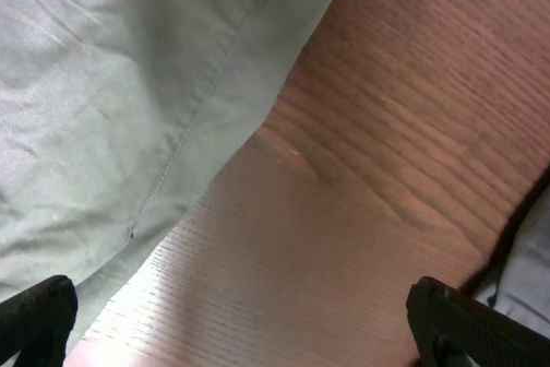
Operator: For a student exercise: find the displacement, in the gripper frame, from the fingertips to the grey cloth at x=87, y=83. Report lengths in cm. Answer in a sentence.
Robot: Shift 7.6cm to the left, 3.4cm up and 10.3cm forward.
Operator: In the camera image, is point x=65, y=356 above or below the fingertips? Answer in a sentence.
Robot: Point x=65, y=356 appears below the fingertips in the camera image.
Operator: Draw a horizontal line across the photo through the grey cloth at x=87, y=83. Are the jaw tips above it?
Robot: No.
